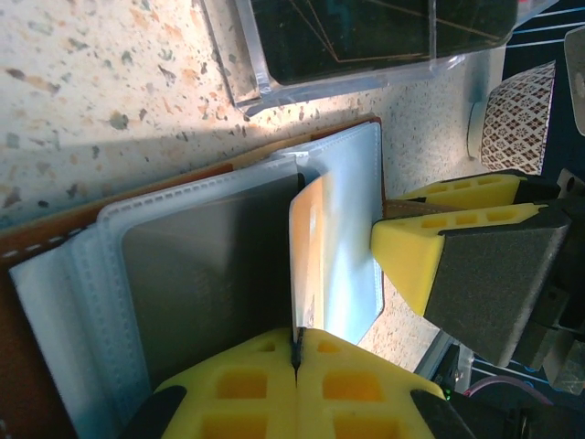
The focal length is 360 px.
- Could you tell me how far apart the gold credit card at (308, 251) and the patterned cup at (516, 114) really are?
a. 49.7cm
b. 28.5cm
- b
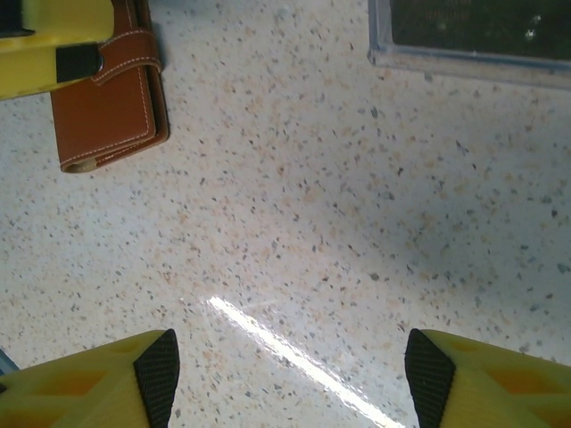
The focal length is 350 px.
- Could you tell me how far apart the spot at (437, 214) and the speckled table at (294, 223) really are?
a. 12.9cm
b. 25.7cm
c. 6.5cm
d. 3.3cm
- c
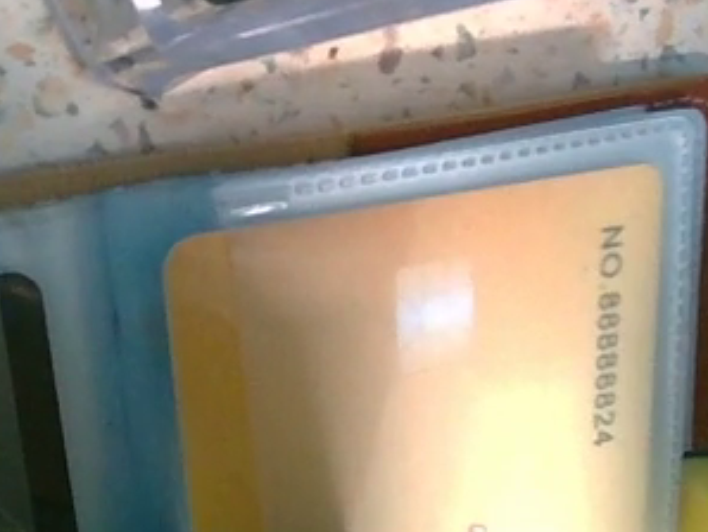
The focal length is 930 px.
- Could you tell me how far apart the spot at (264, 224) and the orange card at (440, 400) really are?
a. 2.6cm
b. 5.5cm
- a
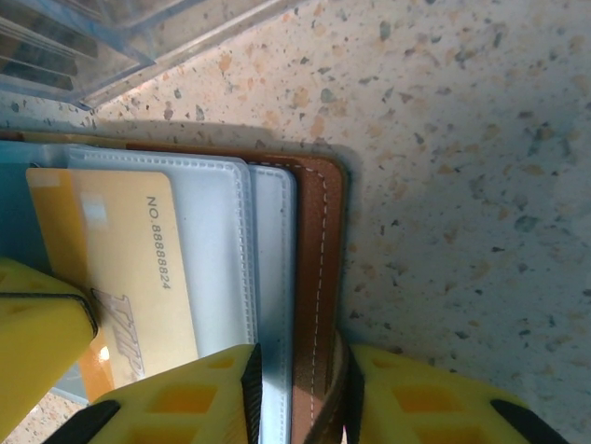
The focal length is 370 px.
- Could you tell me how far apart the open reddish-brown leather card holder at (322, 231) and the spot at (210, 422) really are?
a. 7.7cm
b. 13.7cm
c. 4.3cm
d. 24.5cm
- c
